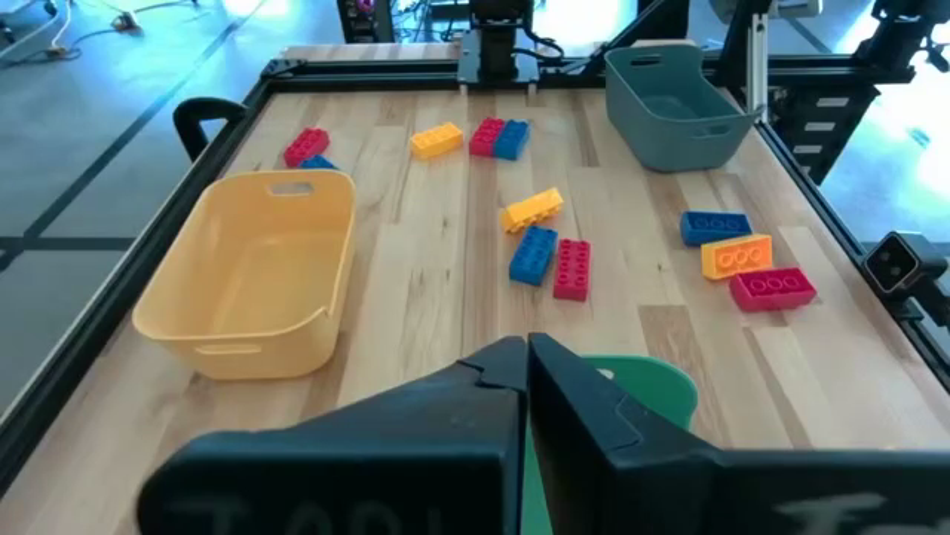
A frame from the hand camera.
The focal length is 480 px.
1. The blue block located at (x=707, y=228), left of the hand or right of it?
Right, no doubt.
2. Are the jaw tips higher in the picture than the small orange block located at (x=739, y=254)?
No.
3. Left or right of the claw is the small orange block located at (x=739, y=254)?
For the small orange block located at (x=739, y=254), it's right.
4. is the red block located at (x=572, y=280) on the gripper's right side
Yes
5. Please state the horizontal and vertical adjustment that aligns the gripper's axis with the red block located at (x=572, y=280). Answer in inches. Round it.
The sideways and vertical offset from the gripper's axis to the red block located at (x=572, y=280) is 3in to the right and 4in down.
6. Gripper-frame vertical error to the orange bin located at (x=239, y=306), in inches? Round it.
The up/down move of the end effector in its own frame that lines it up with the orange bin located at (x=239, y=306) is 5in down.
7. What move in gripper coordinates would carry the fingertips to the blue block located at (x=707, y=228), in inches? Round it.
Using the gripper's own axes, the move from the fingertips to the blue block located at (x=707, y=228) is 9in to the right, 3in down and 15in forward.
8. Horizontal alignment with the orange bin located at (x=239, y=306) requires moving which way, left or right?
left
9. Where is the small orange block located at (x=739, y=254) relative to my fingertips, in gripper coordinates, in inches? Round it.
The hand-frame displacement from the fingertips to the small orange block located at (x=739, y=254) is 9in to the right, 3in down and 14in forward.
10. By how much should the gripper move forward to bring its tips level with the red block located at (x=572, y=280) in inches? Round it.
13in or so.
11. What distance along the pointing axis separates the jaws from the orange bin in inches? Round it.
Still 12in.
